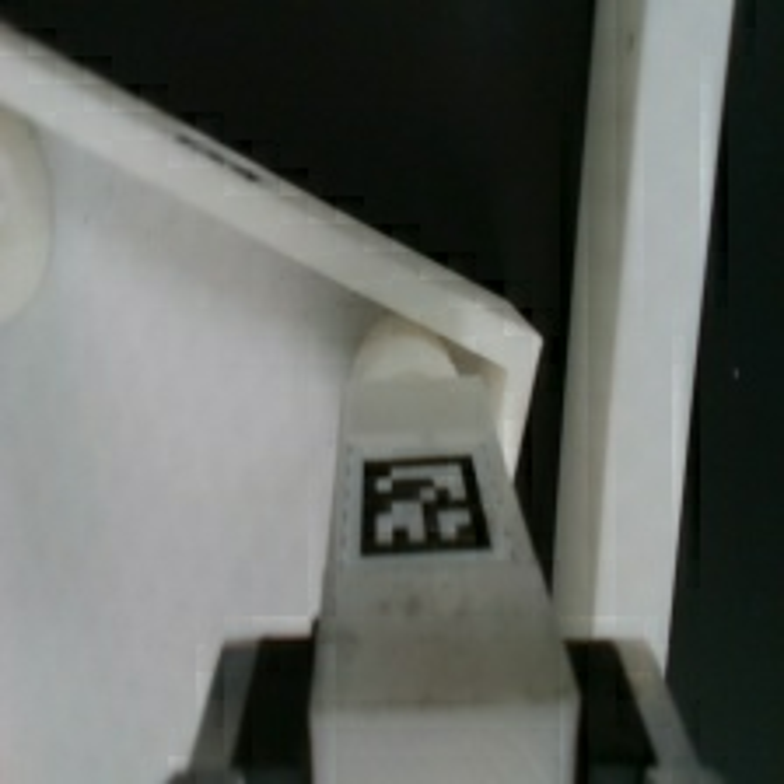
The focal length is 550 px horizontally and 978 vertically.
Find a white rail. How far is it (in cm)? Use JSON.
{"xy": [631, 246], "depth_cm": 12.8}
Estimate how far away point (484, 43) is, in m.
0.15
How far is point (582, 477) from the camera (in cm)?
14.9
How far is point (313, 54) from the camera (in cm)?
14.6
